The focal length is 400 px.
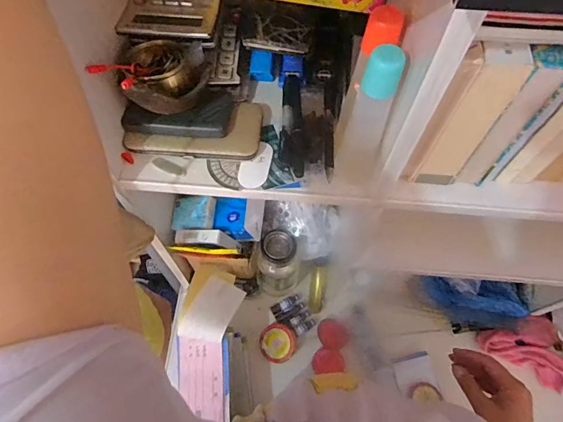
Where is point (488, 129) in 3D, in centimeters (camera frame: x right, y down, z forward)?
(18.9, -7.5, 37.3)

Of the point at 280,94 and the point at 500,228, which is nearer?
the point at 280,94

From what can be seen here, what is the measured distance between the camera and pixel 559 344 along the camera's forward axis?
0.79 m

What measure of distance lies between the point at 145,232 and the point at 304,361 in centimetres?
42.6

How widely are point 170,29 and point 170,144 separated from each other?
12.0 centimetres

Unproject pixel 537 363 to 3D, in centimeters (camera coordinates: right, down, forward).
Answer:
(48.8, 29.2, 77.8)

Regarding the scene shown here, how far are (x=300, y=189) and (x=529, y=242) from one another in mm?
428

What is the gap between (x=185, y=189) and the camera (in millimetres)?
464

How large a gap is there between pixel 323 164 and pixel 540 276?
17.39 inches

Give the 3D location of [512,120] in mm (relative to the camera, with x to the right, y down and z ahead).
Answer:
(202, -79, 359)

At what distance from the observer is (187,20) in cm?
42.9

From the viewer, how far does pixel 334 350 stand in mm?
789

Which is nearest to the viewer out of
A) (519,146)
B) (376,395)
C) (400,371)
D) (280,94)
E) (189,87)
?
(376,395)

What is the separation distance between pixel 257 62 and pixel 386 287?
1.718 ft

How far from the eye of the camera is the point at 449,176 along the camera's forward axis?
445 millimetres

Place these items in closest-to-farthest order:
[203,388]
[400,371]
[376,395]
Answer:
[376,395] < [203,388] < [400,371]

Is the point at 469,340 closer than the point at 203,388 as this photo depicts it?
No

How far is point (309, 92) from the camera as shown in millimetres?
505

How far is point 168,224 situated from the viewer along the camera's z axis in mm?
656

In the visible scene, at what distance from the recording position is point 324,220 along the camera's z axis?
2.375 ft

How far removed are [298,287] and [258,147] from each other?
49.3 cm

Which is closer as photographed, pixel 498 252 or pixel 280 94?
pixel 280 94

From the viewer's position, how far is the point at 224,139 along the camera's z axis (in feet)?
1.49
